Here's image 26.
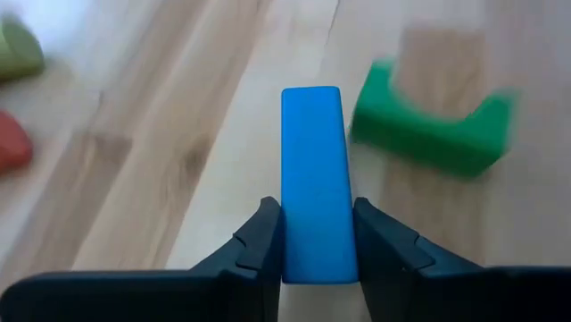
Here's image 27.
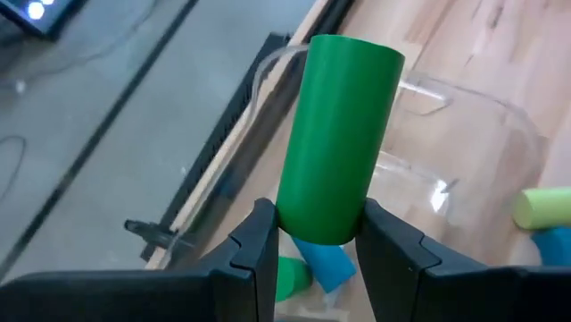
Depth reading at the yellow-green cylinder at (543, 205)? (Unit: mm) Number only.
198
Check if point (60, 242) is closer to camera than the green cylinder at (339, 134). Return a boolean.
False
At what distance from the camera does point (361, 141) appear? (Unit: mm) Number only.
85
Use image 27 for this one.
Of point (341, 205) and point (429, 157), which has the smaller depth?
point (341, 205)
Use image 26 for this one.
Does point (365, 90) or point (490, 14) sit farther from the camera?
point (490, 14)
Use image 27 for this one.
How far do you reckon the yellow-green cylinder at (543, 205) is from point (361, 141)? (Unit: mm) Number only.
196
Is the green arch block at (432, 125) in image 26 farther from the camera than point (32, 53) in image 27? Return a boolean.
False
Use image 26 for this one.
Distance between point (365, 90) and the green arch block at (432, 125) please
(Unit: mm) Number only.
31
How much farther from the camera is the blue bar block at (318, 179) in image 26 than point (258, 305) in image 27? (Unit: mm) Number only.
34
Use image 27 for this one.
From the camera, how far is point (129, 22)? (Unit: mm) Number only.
1788
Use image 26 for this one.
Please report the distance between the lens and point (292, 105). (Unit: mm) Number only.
117
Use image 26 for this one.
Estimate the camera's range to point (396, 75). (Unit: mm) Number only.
164
